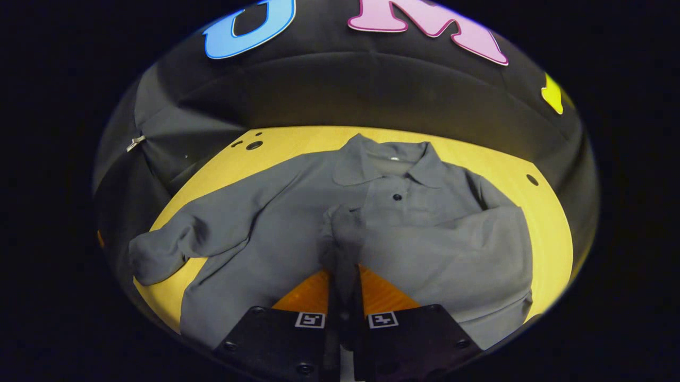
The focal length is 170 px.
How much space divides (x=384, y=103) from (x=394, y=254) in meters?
0.379

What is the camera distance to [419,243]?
184 millimetres

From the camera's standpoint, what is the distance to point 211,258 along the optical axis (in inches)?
6.70

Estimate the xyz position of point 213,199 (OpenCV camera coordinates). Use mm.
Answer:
(-247, 9, 264)

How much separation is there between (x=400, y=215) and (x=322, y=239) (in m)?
0.112

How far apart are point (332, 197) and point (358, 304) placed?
19.6cm

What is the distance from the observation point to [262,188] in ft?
0.909

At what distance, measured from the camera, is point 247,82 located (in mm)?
310

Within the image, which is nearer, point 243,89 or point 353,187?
point 353,187

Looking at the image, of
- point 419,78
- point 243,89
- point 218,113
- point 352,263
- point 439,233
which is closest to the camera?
point 352,263

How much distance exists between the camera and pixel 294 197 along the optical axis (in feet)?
0.865

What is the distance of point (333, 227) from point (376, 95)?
35.3cm

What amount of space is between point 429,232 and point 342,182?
162 mm

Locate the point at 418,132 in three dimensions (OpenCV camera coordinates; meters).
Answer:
(0.219, -0.201, 0.417)

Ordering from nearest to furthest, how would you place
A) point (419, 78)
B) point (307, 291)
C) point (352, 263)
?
point (307, 291)
point (352, 263)
point (419, 78)

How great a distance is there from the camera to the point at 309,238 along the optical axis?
7.87 inches

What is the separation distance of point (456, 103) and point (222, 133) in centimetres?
75.6

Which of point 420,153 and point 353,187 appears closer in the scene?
point 353,187

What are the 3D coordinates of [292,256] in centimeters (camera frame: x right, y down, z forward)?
(-5.5, 8.0, 18.1)

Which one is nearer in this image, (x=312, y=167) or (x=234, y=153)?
(x=312, y=167)

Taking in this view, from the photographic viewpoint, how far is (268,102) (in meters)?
0.390

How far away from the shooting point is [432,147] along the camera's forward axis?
317 millimetres

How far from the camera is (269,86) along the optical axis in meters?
0.331
